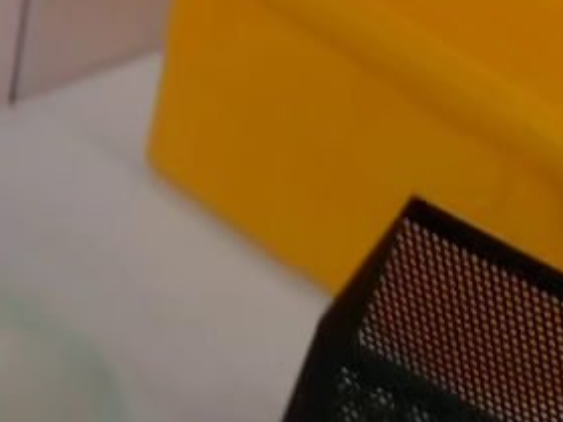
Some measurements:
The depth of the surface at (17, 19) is 0.50 m.
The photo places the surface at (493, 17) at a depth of 0.52 m.
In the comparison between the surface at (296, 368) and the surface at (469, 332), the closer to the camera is the surface at (469, 332).
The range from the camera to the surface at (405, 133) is 0.42 m.
